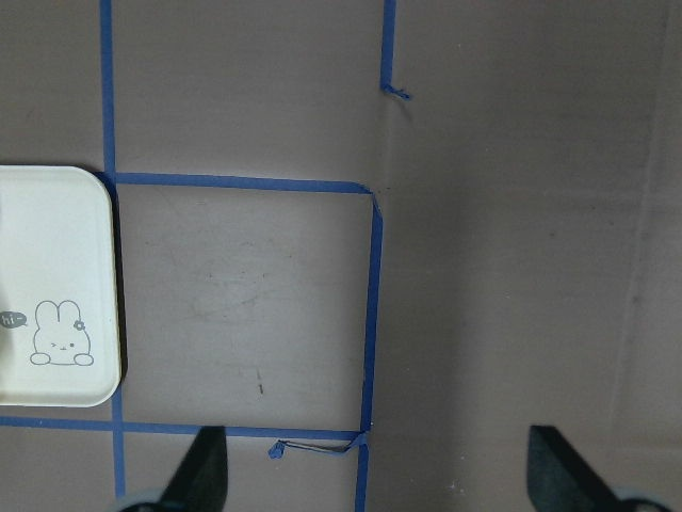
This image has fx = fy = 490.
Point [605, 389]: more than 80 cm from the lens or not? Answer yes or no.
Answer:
No.
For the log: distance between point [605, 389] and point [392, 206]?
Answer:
Roughly 27.2 cm.
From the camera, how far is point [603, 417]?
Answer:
Roughly 47.7 cm.
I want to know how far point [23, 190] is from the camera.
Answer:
Roughly 43.4 cm.
